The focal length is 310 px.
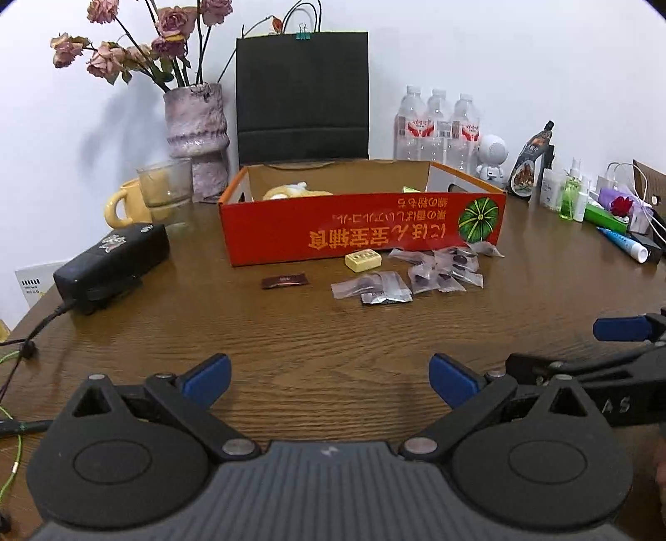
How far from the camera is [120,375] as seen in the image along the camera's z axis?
7.22 inches

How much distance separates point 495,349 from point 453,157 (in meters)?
0.587

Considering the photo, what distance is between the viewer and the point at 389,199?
0.994 ft

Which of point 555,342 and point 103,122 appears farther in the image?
point 103,122

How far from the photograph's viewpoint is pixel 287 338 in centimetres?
22.4

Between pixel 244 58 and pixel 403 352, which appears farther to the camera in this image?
pixel 244 58

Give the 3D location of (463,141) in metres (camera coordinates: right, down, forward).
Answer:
(0.309, -0.324, 0.628)

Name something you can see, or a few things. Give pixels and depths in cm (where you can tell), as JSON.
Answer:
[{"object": "dark brown sachet", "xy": [284, 282], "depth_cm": 28.9}, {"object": "yellow mug", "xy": [125, 206], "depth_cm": 44.9}, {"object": "black paper bag", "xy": [303, 96], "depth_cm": 50.4}, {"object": "glass", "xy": [165, 187]}, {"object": "small yellow block", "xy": [363, 260], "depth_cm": 30.4}, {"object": "red cardboard box", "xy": [362, 229], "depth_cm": 31.8}]

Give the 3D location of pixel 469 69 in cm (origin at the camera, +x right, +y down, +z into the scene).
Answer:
(33.4, -50.9, 56.8)

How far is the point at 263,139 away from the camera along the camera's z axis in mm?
538

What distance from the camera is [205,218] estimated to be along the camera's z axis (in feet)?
1.561

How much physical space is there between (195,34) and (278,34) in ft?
0.734

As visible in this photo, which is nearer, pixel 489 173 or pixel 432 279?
pixel 432 279

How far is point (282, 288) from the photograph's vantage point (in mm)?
283

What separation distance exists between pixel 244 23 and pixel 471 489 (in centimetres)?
77.3

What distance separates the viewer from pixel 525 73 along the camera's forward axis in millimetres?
559

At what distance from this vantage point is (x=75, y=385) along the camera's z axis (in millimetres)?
167

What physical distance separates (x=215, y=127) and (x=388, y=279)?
0.481 metres
